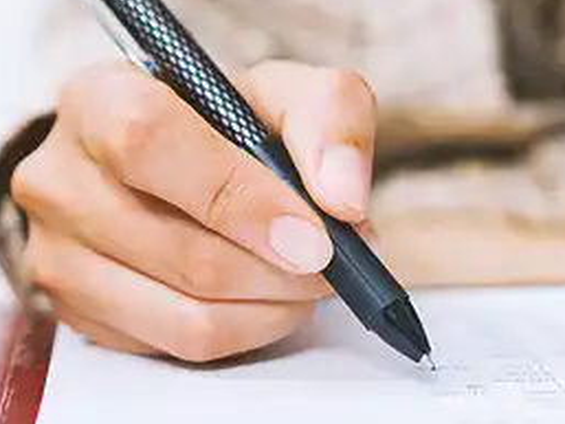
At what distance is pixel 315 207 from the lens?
0.32 m

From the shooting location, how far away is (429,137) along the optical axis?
2.09 feet

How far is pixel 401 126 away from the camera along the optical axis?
25.3 inches

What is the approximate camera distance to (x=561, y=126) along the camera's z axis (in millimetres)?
624

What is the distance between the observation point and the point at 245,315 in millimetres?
347

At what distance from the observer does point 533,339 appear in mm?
363

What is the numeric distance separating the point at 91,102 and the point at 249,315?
0.06m

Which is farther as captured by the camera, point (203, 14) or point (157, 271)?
point (203, 14)

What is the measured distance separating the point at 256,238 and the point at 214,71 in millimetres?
35

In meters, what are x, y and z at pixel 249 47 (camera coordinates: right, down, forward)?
(-0.01, -0.06, 0.60)

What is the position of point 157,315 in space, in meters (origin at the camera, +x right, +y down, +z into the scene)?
(-0.03, 0.02, 0.35)

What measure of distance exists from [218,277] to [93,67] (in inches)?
2.5

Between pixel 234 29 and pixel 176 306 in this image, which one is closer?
pixel 176 306

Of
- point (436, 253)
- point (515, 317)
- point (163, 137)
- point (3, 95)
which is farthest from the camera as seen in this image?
point (3, 95)

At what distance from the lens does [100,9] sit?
0.34 meters

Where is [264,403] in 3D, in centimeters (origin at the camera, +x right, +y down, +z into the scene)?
(0, 4, 31)

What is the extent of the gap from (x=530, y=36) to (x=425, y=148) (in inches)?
2.2

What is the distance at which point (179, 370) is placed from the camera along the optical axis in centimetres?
34

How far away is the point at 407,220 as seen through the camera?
0.62 metres

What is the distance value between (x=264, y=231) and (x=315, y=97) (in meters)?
0.03

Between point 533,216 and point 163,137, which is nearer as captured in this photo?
point 163,137

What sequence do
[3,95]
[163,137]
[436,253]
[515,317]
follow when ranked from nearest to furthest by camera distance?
[163,137] → [515,317] → [436,253] → [3,95]

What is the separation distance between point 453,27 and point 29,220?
0.26 metres
